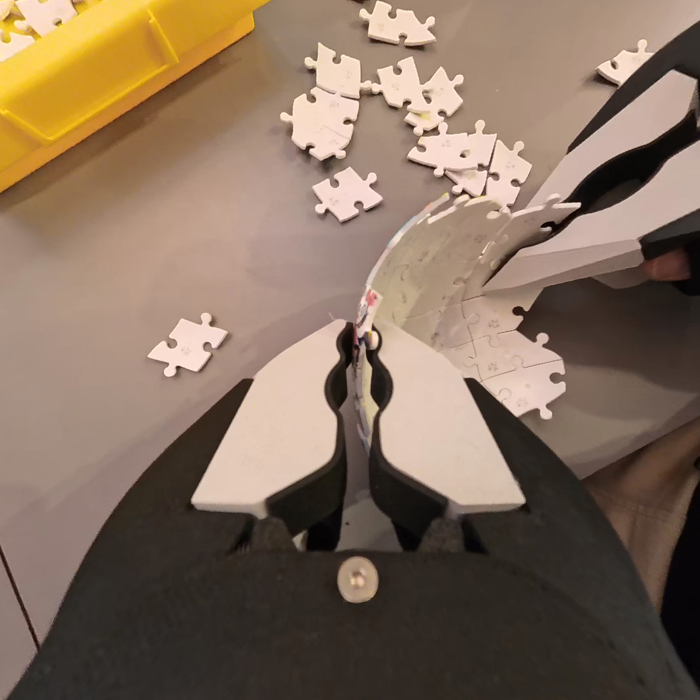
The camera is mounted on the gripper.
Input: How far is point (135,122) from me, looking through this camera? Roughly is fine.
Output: 20 centimetres.
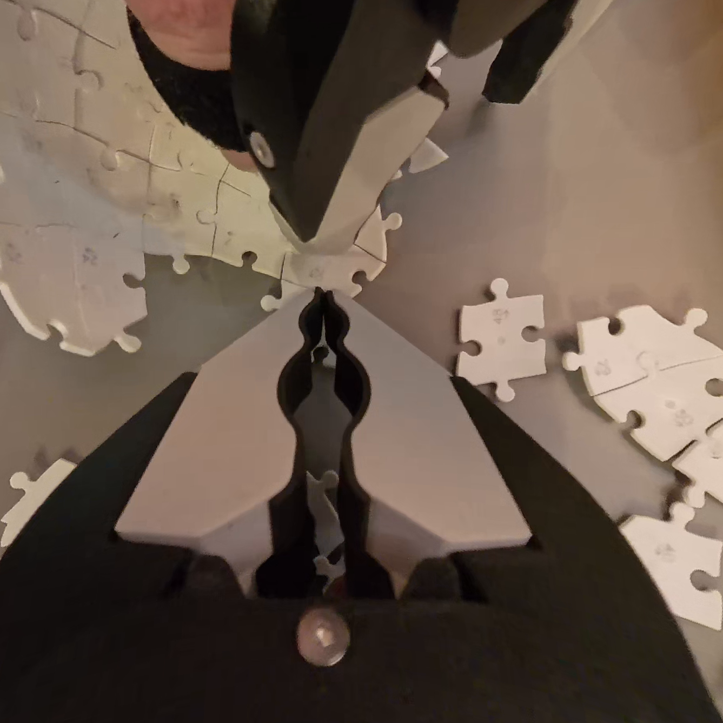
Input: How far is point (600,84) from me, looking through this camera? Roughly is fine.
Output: 16 centimetres.
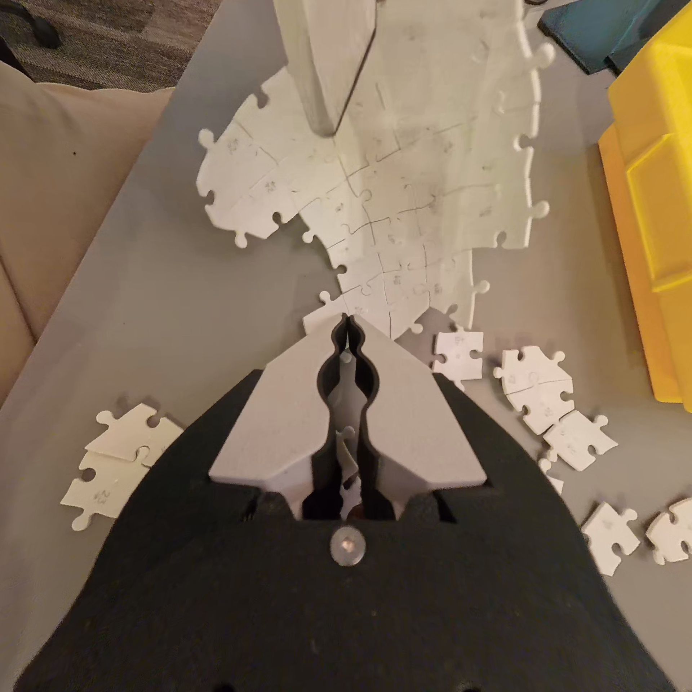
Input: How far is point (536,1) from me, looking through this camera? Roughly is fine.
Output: 25 centimetres.
